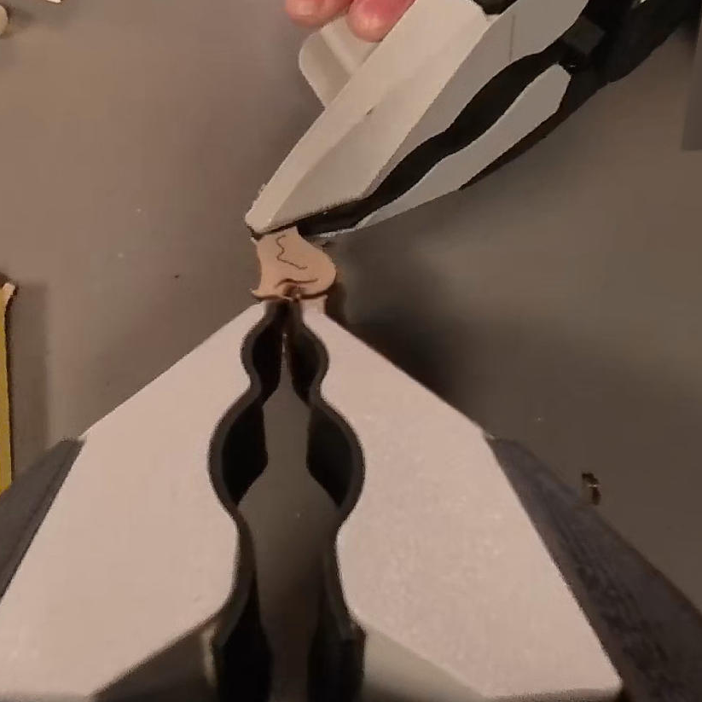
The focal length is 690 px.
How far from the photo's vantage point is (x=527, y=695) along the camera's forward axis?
0.065 metres

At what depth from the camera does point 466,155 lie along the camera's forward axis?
184mm

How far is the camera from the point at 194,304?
178 mm

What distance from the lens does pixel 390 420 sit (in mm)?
101

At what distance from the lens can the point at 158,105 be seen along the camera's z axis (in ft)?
0.668

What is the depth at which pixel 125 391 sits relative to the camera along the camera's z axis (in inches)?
6.43
